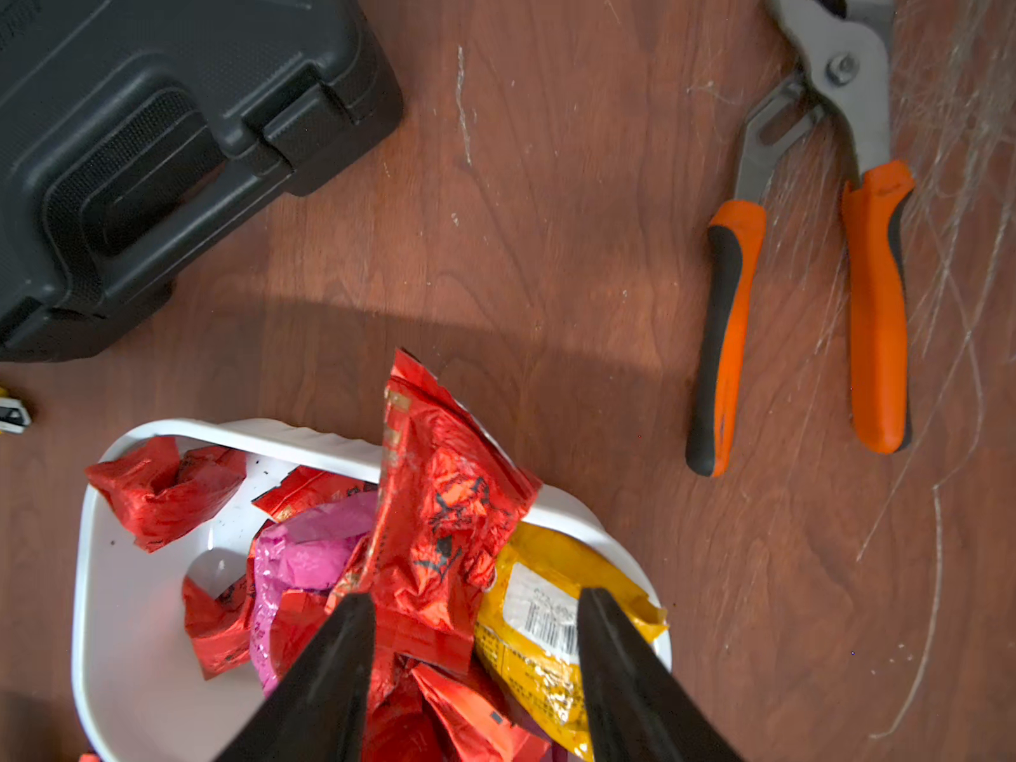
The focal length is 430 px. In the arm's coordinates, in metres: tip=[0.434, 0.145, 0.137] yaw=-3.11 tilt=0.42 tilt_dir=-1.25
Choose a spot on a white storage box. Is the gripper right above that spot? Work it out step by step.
White storage box: at (153, 712)
Spot straight below the gripper: (497, 546)
Offset right in the picture ~ -0.173 m
Offset up in the picture ~ -0.113 m
Picture right, in the arm's axes = (cos(yaw), sin(yaw)) = (cos(-3.11), sin(-3.11)) = (-1.000, -0.032)
Picture up, in the arm's axes = (-sin(yaw), cos(yaw)) = (0.032, -1.000)
Move = offset right * picture right + offset up * picture up = -0.173 * (-1.000, -0.032) + (-0.113) * (0.032, -1.000) = (0.169, 0.119) m
New position = tip + move = (0.434, 0.145) + (0.169, 0.119) = (0.603, 0.264) m
Distance to move = sqrt(0.169**2 + 0.119**2) = 0.207 m
Lined up (within 0.02 m)? 0.207 >= 0.02, so no
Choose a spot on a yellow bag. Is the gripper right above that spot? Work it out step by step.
Yellow bag: at (547, 564)
Spot straight below the gripper: (497, 546)
Offset right in the picture ~ 0.016 m
Offset up in the picture ~ -0.011 m
Picture right, in the arm's axes = (cos(yaw), sin(yaw)) = (cos(-3.11), sin(-3.11)) = (-1.000, -0.032)
Picture up, in the arm's axes = (-sin(yaw), cos(yaw)) = (0.032, -1.000)
Move = offset right * picture right + offset up * picture up = 0.016 * (-1.000, -0.032) + (-0.011) * (0.032, -1.000) = (-0.016, 0.010) m
New position = tip + move = (0.434, 0.145) + (-0.016, 0.010) = (0.418, 0.155) m
Distance to move = sqrt((-0.016)**2 + 0.010**2) = 0.019 m
Lined up (within 0.02 m)? 0.019 < 0.02, so yes
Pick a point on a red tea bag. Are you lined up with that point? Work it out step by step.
Red tea bag: at (162, 490)
Spot straight below the gripper: (497, 546)
Offset right in the picture ~ -0.145 m
Offset up in the picture ~ -0.001 m
Picture right, in the arm's axes = (cos(yaw), sin(yaw)) = (cos(-3.11), sin(-3.11)) = (-1.000, -0.032)
Picture up, in the arm's axes = (-sin(yaw), cos(yaw)) = (0.032, -1.000)
Move = offset right * picture right + offset up * picture up = -0.145 * (-1.000, -0.032) + (-0.001) * (0.032, -1.000) = (0.145, 0.006) m
New position = tip + move = (0.434, 0.145) + (0.145, 0.006) = (0.579, 0.151) m
Distance to move = sqrt(0.145**2 + 0.006**2) = 0.145 m
Lined up (within 0.02 m)? 0.145 >= 0.02, so no
